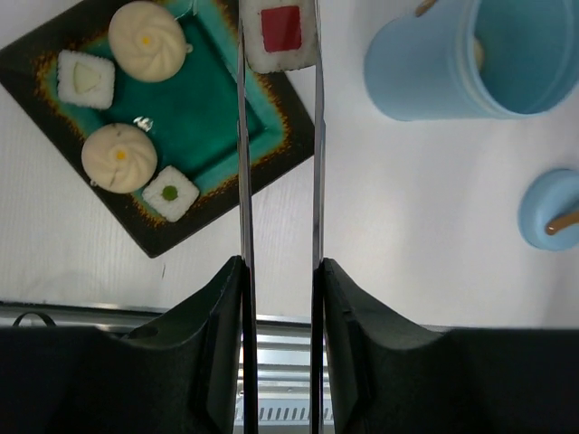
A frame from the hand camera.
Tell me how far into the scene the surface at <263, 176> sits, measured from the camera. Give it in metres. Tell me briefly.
The surface at <263, 176> lies at roughly 0.347 m from the camera.
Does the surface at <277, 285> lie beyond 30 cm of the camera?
yes
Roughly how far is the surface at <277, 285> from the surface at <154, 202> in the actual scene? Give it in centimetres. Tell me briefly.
The surface at <277, 285> and the surface at <154, 202> sit about 16.5 cm from each other.
